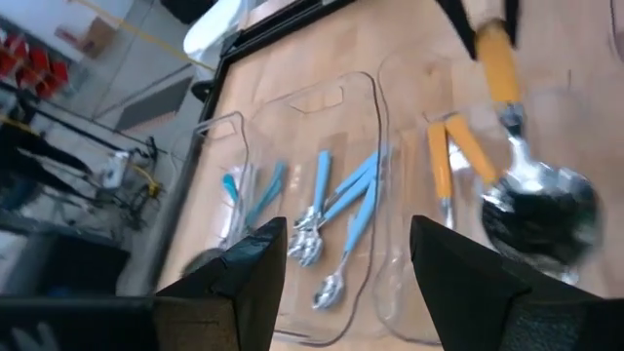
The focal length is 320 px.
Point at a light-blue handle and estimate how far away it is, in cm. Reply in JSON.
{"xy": [324, 165], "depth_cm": 42.8}
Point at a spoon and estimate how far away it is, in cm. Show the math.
Location: (328, 296)
Edge pixels: (322, 309), (377, 189)
Size in pixels = sqrt((377 - 322)^2 + (309 - 189)^2) = 132 px
Physical size ≈ 14.6 cm
Depth = focal length * physical size / size in pixels = 320 * 14.6 / 132 = 35.4 cm
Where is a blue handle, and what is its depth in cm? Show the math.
Location: (356, 190)
Edge pixels: (325, 219), (376, 171)
Size in pixels = sqrt((376 - 325)^2 + (219 - 171)^2) = 70 px
Physical size ≈ 8.5 cm
Depth = focal length * physical size / size in pixels = 320 * 8.5 / 70 = 38.9 cm
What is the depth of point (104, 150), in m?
3.33
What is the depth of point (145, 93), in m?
3.80
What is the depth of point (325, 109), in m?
0.49
